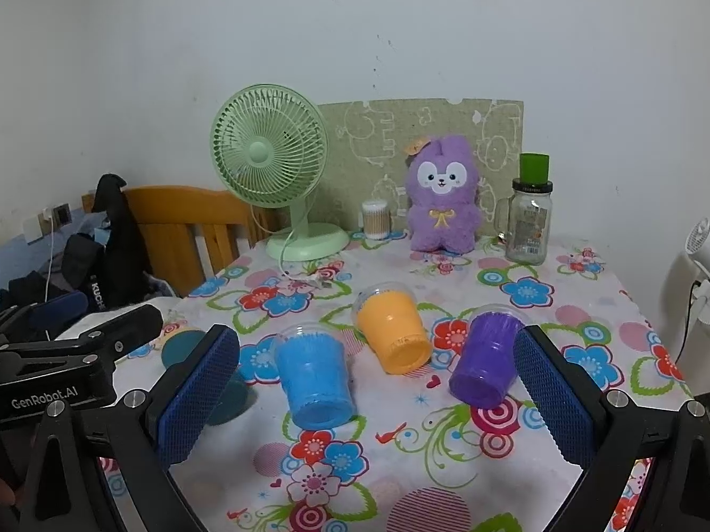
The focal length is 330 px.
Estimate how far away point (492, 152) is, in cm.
61.9
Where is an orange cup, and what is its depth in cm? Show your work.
Pixel: (386, 315)
Edges: (366, 339), (420, 317)
Size in pixels = √((420 - 366)² + (339 - 317)²) = 58 px
Actual size ≈ 5.9 cm
Distance = focal length × actual size / size in pixels = 330 × 5.9 / 58 = 33.6 cm
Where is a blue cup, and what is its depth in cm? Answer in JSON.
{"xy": [309, 351], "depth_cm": 26.8}
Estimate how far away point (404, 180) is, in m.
0.69
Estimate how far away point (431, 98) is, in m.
0.61
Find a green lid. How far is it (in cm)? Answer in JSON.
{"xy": [534, 163], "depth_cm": 47.8}
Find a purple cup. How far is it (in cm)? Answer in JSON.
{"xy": [484, 375], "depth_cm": 24.3}
